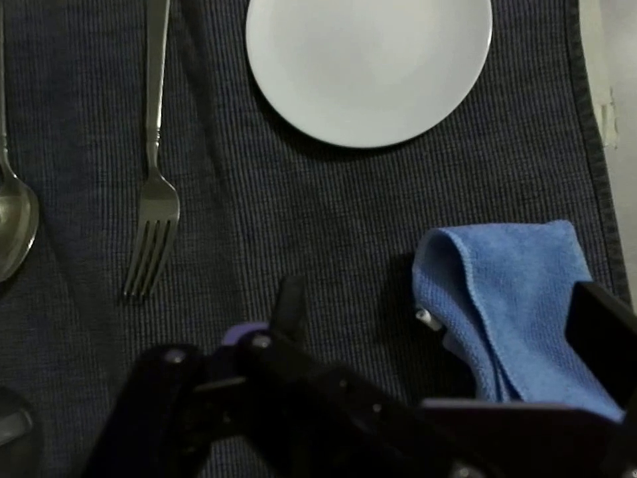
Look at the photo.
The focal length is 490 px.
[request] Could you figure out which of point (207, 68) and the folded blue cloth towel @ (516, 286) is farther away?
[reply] point (207, 68)
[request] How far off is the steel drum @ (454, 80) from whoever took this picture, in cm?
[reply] not visible
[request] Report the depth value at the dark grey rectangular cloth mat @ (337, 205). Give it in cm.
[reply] 29.0 centimetres
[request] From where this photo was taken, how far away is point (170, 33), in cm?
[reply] 31.0 centimetres
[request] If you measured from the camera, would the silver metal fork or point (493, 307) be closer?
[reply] point (493, 307)
